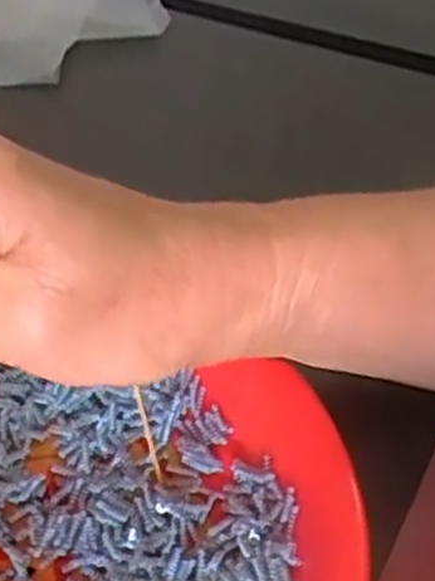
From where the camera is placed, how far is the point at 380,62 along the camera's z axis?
1.681 ft

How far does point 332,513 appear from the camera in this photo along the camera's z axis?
0.278 m

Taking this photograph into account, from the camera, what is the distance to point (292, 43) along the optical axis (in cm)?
52.7

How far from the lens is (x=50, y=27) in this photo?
515 mm

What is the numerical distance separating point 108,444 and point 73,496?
2.4 cm

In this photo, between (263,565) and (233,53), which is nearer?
(263,565)

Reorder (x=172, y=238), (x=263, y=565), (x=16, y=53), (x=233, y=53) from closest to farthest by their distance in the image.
(x=172, y=238) → (x=263, y=565) → (x=16, y=53) → (x=233, y=53)

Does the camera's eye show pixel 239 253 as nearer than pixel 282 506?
Yes

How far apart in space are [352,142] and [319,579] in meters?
0.367

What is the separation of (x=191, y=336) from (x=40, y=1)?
0.360 meters

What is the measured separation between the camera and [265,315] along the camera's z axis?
24.3 cm

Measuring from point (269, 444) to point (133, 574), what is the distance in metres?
0.066

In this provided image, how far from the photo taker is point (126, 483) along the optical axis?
0.295 metres

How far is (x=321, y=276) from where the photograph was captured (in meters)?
0.251

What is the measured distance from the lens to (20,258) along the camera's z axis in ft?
0.659

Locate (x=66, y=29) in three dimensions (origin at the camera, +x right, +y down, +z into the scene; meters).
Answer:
(-0.087, -0.146, 0.517)

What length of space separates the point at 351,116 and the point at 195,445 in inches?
12.19

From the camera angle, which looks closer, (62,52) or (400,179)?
(62,52)

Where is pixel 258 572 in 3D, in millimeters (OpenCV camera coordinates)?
(13, 88, 268)

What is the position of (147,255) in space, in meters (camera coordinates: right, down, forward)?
(-0.017, -0.008, 0.219)

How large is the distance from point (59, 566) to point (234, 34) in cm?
36.5

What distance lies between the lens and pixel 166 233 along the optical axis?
0.225 meters

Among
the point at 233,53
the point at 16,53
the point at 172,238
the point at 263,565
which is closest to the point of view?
the point at 172,238
